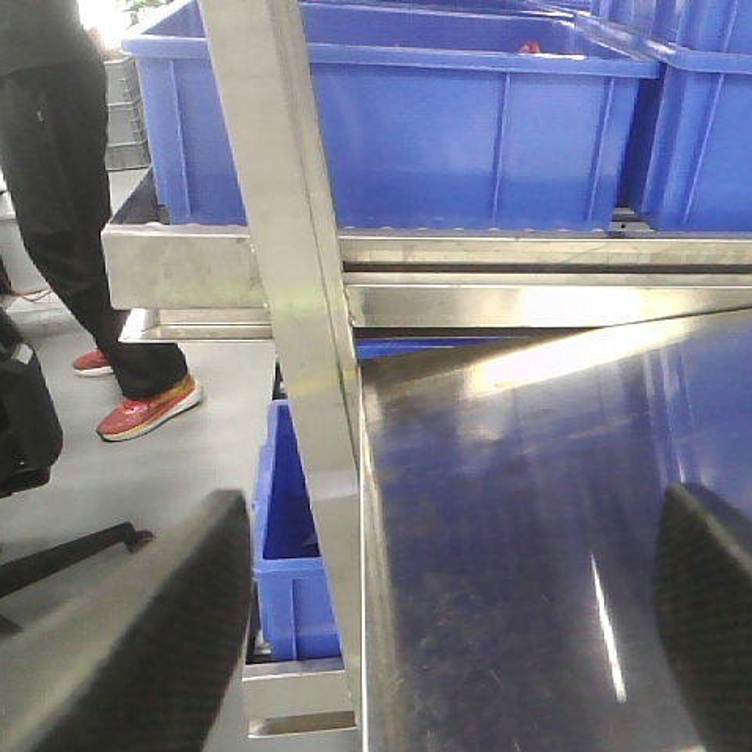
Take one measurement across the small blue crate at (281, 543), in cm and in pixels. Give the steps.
True size ≈ 29.3 cm
Opposite edges: (262, 449), (305, 658)
Size in the image = sqrt((305 - 262)^2 + (658 - 449)^2) = 213 px
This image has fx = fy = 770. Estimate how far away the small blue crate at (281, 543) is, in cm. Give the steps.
Depth = focal length * true size / size in the image = 770 * 29.3 / 213 = 105.9 cm
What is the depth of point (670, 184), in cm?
74.6
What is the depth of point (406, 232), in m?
0.69
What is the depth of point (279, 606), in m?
0.97
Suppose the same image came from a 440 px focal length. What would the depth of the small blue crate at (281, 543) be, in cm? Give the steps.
Depth = focal length * true size / size in the image = 440 * 29.3 / 213 = 60.5 cm
